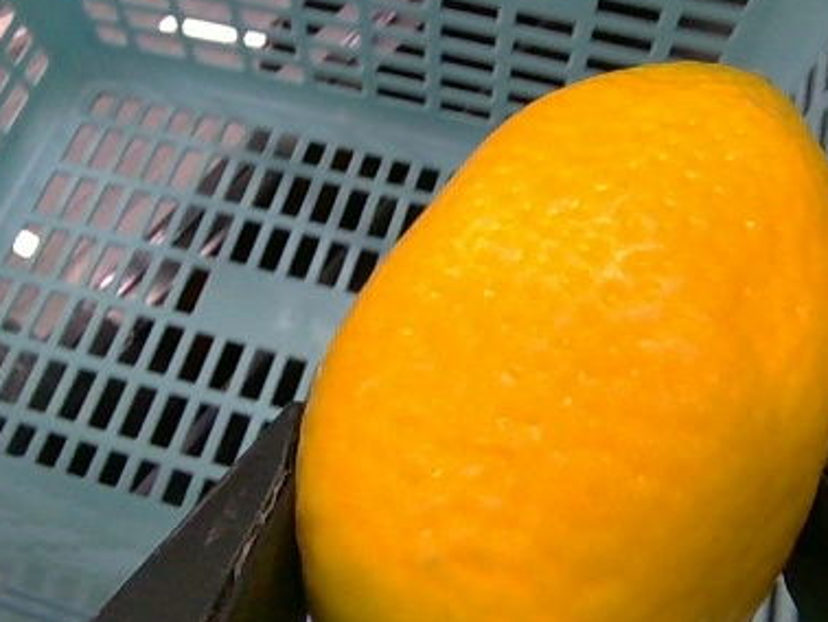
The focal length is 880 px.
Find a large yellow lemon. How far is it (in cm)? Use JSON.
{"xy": [588, 395], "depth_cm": 6.9}
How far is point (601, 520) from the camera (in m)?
0.068
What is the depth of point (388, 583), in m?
0.071
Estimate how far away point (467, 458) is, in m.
0.070
